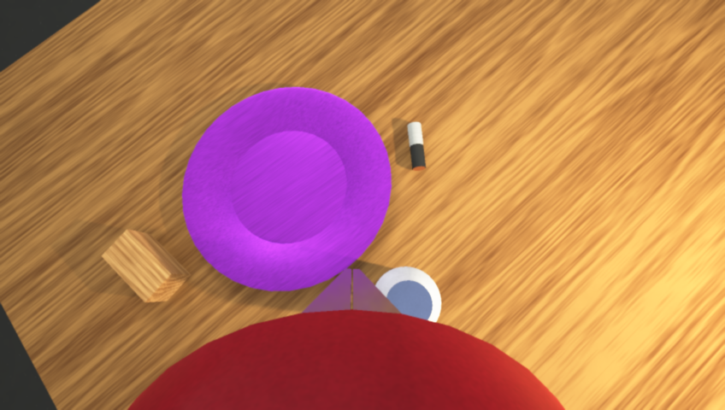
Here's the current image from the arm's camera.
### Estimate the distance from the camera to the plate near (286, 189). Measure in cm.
roughly 35.4 cm

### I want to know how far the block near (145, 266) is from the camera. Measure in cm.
roughly 31.6 cm

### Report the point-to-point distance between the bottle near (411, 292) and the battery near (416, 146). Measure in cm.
roughly 17.6 cm

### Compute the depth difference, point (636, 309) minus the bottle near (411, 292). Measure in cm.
roughly 9.2 cm

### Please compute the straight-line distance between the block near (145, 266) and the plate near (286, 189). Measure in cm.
roughly 15.1 cm

